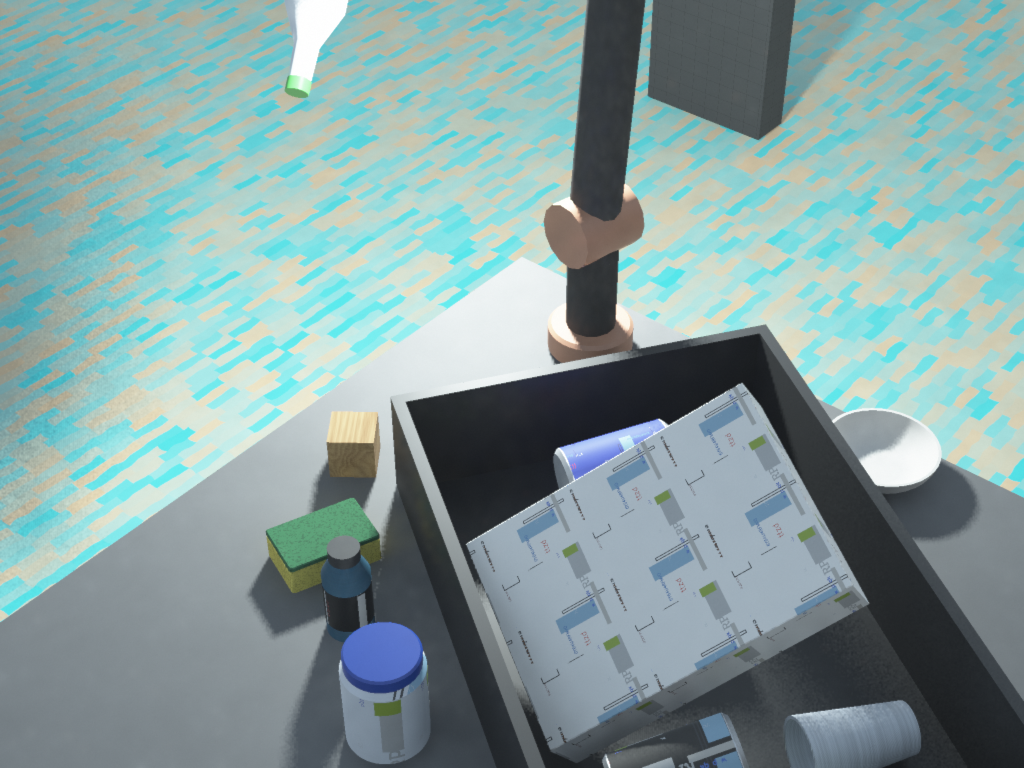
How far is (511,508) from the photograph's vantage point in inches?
65.03

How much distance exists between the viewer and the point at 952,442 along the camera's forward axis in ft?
8.64

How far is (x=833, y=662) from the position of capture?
1495 millimetres

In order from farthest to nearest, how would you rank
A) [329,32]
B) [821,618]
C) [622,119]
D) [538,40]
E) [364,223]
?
[538,40] → [364,223] → [329,32] → [622,119] → [821,618]

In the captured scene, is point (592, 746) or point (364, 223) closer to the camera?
point (592, 746)

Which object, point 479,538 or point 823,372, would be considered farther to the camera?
point 823,372

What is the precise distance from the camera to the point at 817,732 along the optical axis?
1.35 m

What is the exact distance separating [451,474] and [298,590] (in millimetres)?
211

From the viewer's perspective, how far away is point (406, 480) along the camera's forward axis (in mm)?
1607

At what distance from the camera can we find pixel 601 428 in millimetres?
1701

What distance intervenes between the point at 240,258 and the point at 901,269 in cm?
122.2

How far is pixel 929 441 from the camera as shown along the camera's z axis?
66.65 inches

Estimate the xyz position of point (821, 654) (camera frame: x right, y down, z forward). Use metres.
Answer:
(0.285, 0.249, 1.502)

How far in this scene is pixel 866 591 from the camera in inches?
60.71

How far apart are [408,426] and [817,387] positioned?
4.329 feet

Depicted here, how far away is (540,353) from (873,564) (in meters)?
0.49

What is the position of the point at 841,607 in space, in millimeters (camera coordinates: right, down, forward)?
(270, 183, 1337)
